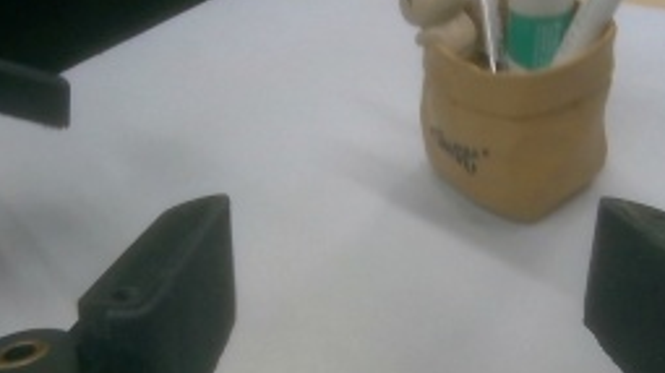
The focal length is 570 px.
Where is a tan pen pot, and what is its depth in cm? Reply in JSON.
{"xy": [512, 123], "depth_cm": 21.9}
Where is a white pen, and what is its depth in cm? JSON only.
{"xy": [593, 27], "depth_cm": 21.4}
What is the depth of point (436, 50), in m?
0.229
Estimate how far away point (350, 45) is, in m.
0.420
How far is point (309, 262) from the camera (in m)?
0.261
